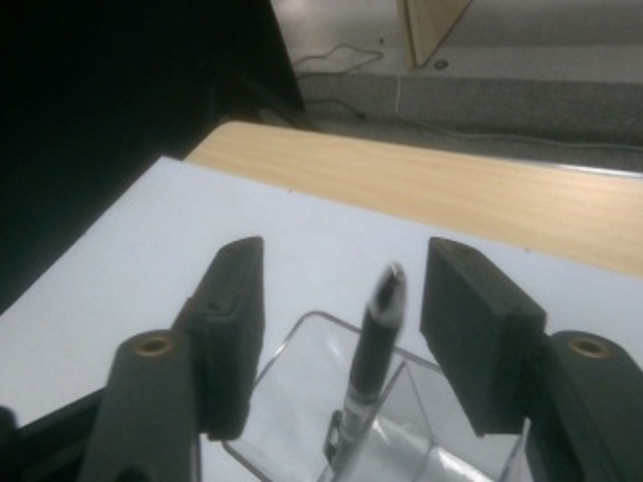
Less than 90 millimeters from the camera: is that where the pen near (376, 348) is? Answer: No.
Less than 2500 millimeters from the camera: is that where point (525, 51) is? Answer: Yes.
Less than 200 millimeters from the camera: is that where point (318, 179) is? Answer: No.
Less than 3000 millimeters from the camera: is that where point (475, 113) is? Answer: Yes.
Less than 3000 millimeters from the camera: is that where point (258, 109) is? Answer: Yes.
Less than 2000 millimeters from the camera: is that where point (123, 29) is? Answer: Yes.
